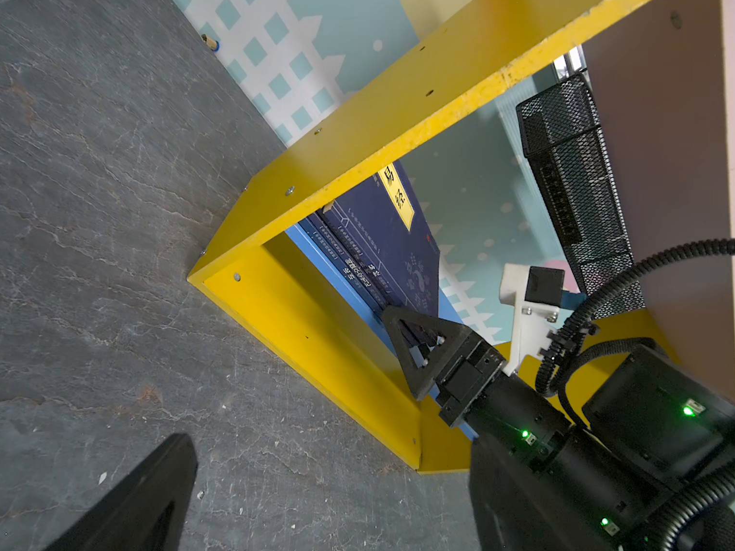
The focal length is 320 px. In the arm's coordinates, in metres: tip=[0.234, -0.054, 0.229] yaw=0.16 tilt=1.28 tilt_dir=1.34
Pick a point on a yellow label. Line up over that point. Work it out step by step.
Yellow label: pixel (396, 190)
Spot straight below the gripper: (51, 493)
Offset right in the picture ≈ 0.142 m
Offset up in the picture ≈ 0.245 m
Picture right, in the arm's axes = (cos(yaw), sin(yaw)) = (cos(0.16), sin(0.16)) = (0.987, 0.159)
Picture up, in the arm's axes = (-sin(yaw), cos(yaw)) = (-0.159, 0.987)
Move = offset right × picture right + offset up × picture up = 0.142 × (0.987, 0.159) + 0.245 × (-0.159, 0.987) = (0.101, 0.264) m
Target = tip + move = (0.234, -0.054) + (0.101, 0.264) = (0.335, 0.210) m
Length of the move = √(0.101² + 0.264²) = 0.283 m
Already lined up (within 0.02 m)? 0.283 ≥ 0.02, so no
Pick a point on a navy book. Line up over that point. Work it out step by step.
Navy book: pixel (376, 219)
Spot straight below the gripper: (51, 493)
Offset right in the picture ≈ 0.114 m
Offset up in the picture ≈ 0.194 m
Picture right, in the arm's axes = (cos(yaw), sin(yaw)) = (cos(0.16), sin(0.16)) = (0.987, 0.159)
Picture up, in the arm's axes = (-sin(yaw), cos(yaw)) = (-0.159, 0.987)
Move = offset right × picture right + offset up × picture up = 0.114 × (0.987, 0.159) + 0.194 × (-0.159, 0.987) = (0.082, 0.210) m
Target = tip + move = (0.234, -0.054) + (0.082, 0.210) = (0.316, 0.156) m
Length of the move = √(0.082² + 0.210²) = 0.225 m
Already lined up (within 0.02 m)? 0.225 ≥ 0.02, so no
